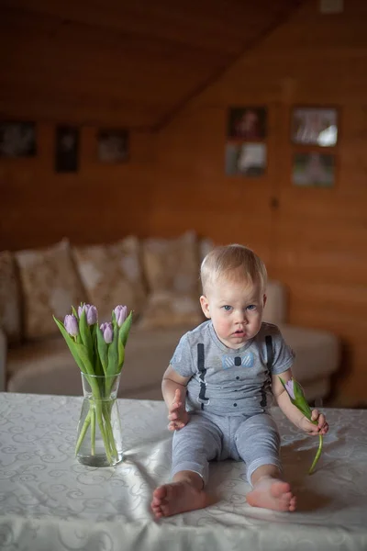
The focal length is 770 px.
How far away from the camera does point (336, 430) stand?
1.77 metres

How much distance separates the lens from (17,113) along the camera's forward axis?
3.82 meters

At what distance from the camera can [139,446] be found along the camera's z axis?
1.64 m

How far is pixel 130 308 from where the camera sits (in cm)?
392

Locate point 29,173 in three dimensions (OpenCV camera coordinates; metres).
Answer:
(-0.79, -0.53, 3.99)

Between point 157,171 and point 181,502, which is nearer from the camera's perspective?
point 181,502

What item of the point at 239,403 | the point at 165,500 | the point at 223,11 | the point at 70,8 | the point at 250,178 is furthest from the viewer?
the point at 250,178

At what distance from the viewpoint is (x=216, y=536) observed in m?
1.26

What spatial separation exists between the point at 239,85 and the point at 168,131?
51 centimetres

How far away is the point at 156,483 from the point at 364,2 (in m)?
3.43

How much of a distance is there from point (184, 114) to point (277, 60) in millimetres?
625

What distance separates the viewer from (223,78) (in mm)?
4492

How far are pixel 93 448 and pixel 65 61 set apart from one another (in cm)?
249

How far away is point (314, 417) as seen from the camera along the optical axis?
1.52 meters

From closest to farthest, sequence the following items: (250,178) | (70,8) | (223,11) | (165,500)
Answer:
(165,500) < (70,8) < (223,11) < (250,178)

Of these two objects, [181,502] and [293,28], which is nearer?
[181,502]

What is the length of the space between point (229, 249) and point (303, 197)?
2836 mm

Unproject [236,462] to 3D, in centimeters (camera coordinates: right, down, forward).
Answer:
(11, 38, 159)

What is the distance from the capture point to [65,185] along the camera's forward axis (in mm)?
4199

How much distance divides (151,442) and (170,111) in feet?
10.5

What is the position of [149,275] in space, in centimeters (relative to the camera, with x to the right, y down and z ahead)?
(-18, 0, 416)

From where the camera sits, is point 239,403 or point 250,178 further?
point 250,178

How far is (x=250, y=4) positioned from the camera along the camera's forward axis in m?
3.93
